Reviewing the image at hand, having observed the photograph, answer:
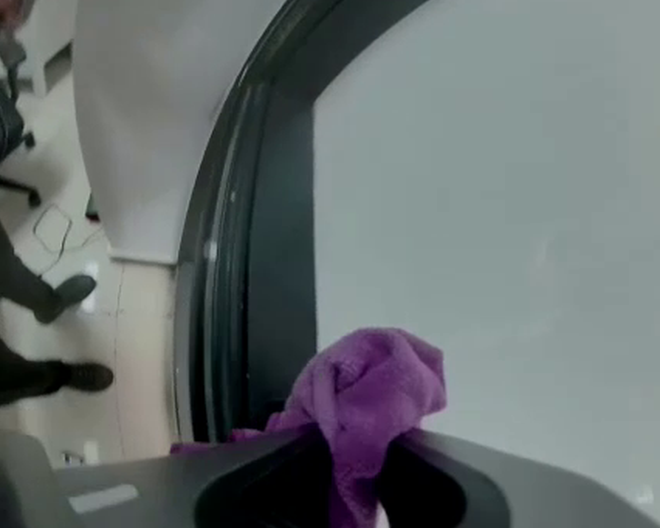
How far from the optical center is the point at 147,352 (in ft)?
2.373

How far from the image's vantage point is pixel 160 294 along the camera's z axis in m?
0.808

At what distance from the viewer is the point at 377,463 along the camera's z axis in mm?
68

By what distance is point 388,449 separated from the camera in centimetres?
6.9

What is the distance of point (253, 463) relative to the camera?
53mm

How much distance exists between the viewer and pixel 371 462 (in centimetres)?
6.8

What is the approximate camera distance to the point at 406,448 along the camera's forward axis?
63 mm

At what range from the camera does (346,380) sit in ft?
0.281
